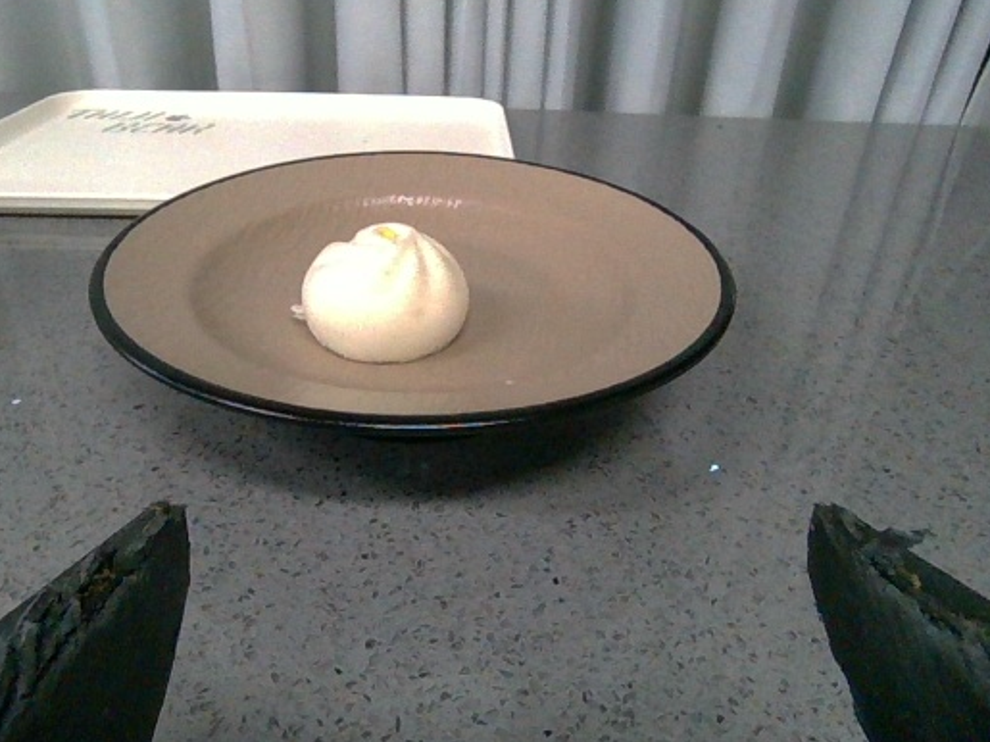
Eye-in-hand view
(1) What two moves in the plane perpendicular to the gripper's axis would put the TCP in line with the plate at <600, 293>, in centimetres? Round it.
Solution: Right: 6 cm / down: 6 cm.
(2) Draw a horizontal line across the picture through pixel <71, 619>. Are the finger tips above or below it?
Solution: Above.
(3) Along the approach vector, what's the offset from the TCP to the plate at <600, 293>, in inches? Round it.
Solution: 8 in.
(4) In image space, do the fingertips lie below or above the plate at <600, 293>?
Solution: Below.
